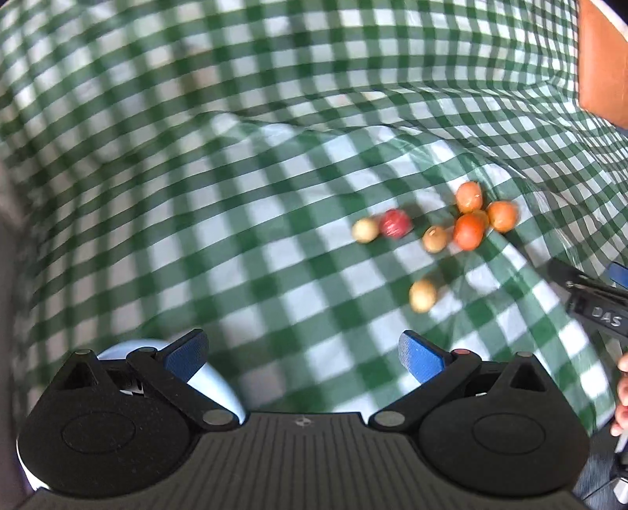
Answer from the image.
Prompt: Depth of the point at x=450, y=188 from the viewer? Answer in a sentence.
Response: The distance from the camera to the point at x=450, y=188 is 0.326 metres.

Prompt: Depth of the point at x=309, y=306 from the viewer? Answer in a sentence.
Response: The distance from the camera to the point at x=309, y=306 is 0.263 metres.

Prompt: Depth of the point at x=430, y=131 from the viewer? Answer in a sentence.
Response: The distance from the camera to the point at x=430, y=131 is 0.381 metres.

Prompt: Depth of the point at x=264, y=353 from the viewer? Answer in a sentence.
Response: The distance from the camera to the point at x=264, y=353 is 0.244 metres.

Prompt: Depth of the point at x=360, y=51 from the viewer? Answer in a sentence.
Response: The distance from the camera to the point at x=360, y=51 is 0.384 metres.

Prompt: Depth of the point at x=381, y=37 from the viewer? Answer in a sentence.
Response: The distance from the camera to the point at x=381, y=37 is 0.370 metres.

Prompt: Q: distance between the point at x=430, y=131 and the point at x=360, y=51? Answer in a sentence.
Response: The point at x=360, y=51 lies at a distance from the point at x=430, y=131 of about 0.179 metres.

